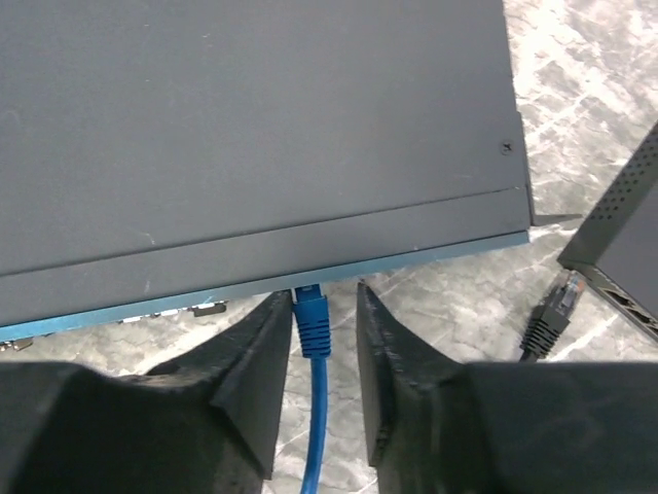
The vertical direction in the picture that takes the switch at (257, 124) to the small black box at (622, 247) is down.
If the robot picked up the blue plug at (312, 321), it would carry it to the black plug at (550, 314) by moving it to the right in the frame.
Horizontal direction the switch at (257, 124) must be moved in the image to align with the gripper: right.
Left/right direction to push the small black box at (622, 247) to the switch at (257, 124): left.
